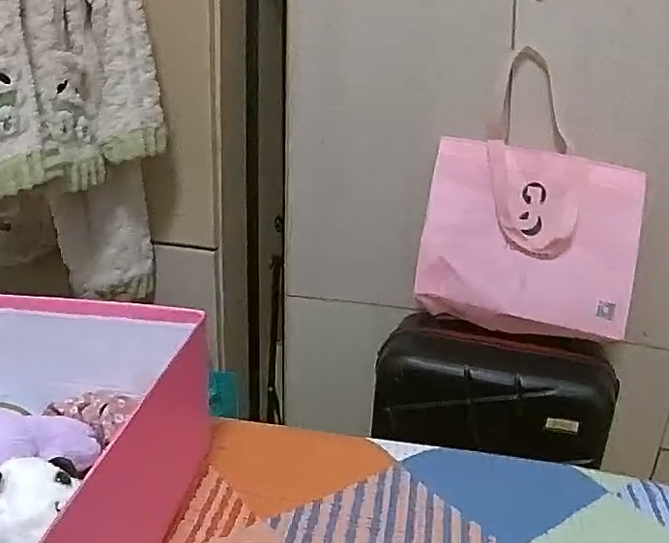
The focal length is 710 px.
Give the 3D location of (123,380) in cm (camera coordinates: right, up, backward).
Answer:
(-15.3, -7.6, -50.5)

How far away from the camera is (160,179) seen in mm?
1358

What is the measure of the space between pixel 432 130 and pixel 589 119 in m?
0.242

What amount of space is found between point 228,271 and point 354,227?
1.088ft

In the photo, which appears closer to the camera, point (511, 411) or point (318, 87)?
point (511, 411)

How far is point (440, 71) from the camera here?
1.076 m

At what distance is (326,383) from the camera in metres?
1.275

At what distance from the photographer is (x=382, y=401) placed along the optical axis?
3.362 ft

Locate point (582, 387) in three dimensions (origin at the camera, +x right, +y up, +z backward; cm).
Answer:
(34.3, -14.8, -94.8)

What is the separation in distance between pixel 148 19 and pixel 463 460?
104.4 cm

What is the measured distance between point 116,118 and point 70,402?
2.522 feet

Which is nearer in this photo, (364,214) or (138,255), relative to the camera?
(364,214)

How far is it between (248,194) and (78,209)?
463 millimetres

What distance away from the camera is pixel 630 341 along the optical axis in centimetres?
112.5

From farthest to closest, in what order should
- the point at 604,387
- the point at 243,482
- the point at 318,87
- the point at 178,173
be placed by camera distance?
the point at 178,173 > the point at 318,87 > the point at 604,387 > the point at 243,482

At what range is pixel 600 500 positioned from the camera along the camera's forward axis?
0.479 metres

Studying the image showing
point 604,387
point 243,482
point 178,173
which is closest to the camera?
point 243,482

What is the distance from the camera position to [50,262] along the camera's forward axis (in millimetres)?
1465

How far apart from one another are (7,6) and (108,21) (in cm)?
20.5

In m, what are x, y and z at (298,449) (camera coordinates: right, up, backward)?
(-0.027, -0.131, -0.522)

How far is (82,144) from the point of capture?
3.772 ft

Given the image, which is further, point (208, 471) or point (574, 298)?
point (574, 298)

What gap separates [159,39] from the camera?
125.8 centimetres
